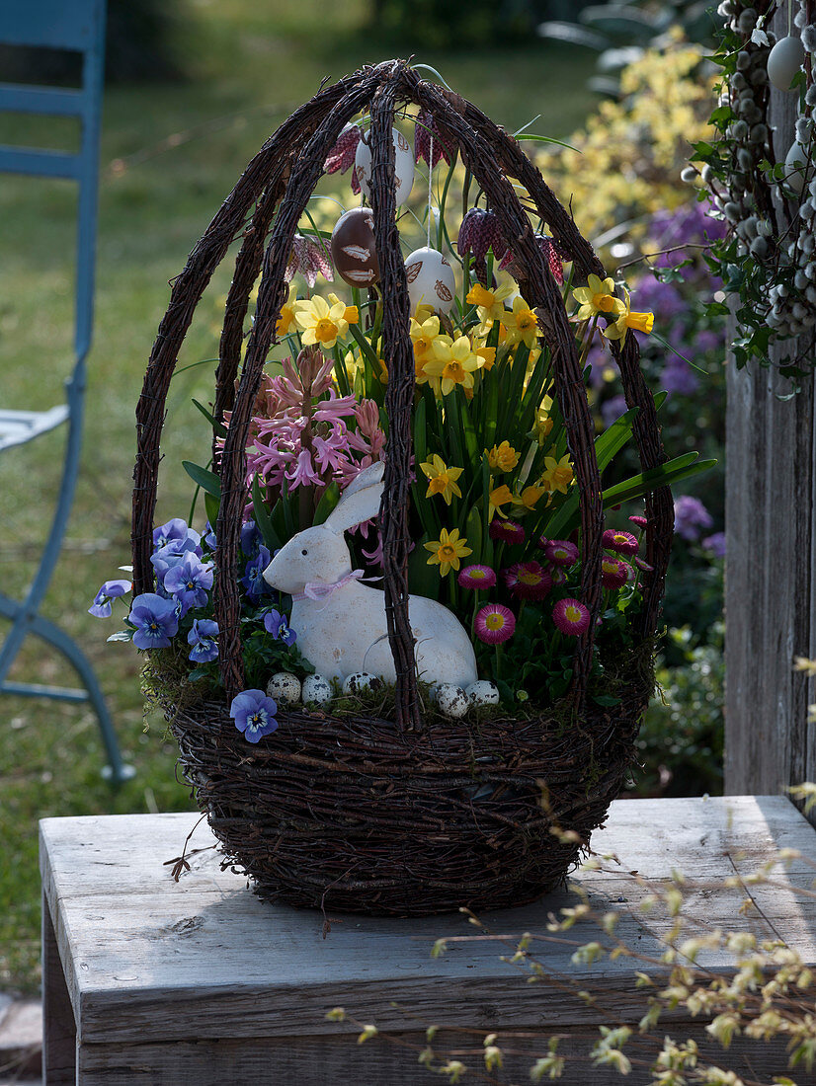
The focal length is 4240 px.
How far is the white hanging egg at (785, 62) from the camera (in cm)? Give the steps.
Endpoints: (797, 37), (773, 87)
True size ≈ 5.1 cm
Size in the image = √((797 - 773)² + (87 - 37)²) = 55 px
Depth = focal length · true size / size in the image = 4240 · 5.1 / 55 = 393.2 cm
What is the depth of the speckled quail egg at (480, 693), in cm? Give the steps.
Endpoints: (465, 692), (499, 692)
True size ≈ 3.0 cm
Size in the image = 499 - 465 = 34 px
Depth = focal length · true size / size in the image = 4240 · 3.0 / 34 = 374.1 cm
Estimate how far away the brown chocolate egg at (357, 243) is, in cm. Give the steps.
Endpoints: (352, 209), (361, 288)
True size ≈ 7.3 cm
Size in the image = √((361 - 352)² + (288 - 209)²) = 80 px
Depth = focal length · true size / size in the image = 4240 · 7.3 / 80 = 386.9 cm
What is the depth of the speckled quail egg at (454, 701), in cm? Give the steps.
Endpoints: (436, 701), (470, 701)
True size ≈ 3.1 cm
Size in the image = 470 - 436 = 34 px
Depth = focal length · true size / size in the image = 4240 · 3.1 / 34 = 386.6 cm
